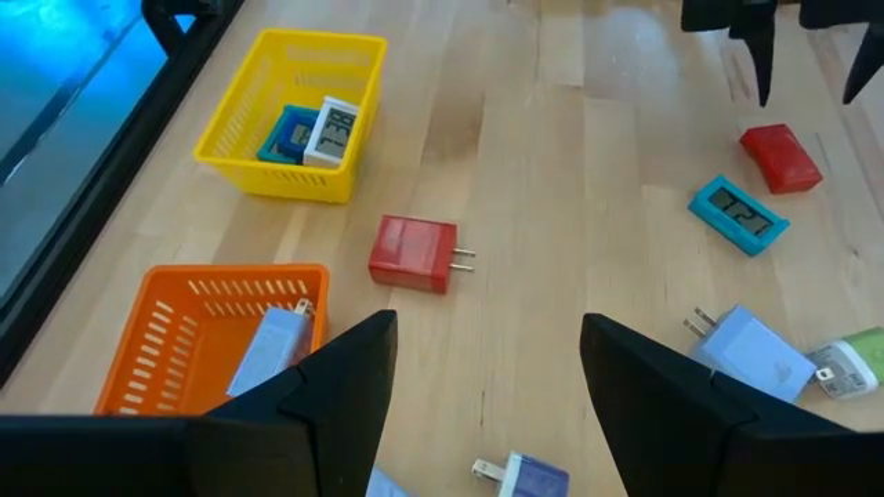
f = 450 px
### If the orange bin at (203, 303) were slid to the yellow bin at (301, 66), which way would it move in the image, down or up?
up

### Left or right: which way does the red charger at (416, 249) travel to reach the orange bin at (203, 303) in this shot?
left

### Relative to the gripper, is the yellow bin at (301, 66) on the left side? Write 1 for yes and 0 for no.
1

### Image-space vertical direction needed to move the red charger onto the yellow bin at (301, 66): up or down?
up

